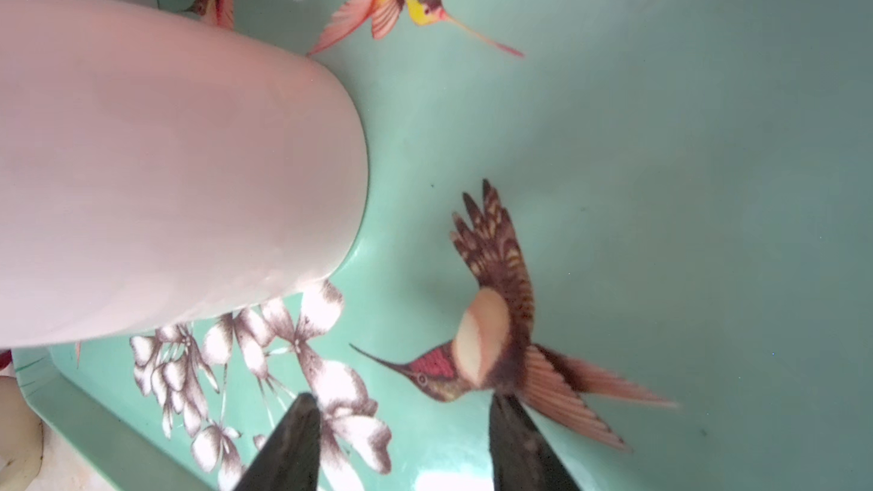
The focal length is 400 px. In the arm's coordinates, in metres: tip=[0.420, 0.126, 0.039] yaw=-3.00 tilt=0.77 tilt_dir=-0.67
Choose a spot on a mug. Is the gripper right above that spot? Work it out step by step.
Mug: at (92, 163)
Spot straight below the gripper: (451, 381)
Offset right in the picture ~ -0.033 m
Offset up in the picture ~ 0.052 m
Picture right, in the arm's axes = (cos(yaw), sin(yaw)) = (cos(-3.00), sin(-3.00)) = (-0.990, -0.141)
Picture up, in the arm's axes = (-sin(yaw), cos(yaw)) = (0.141, -0.990)
Move = offset right * picture right + offset up * picture up = -0.033 * (-0.990, -0.141) + 0.052 * (0.141, -0.990) = (0.040, -0.047) m
New position = tip + move = (0.420, 0.126) + (0.040, -0.047) = (0.460, 0.079) m
Distance to move = sqrt(0.040**2 + (-0.047)**2) = 0.062 m
Lined up (within 0.02 m)? 0.062 >= 0.02, so no
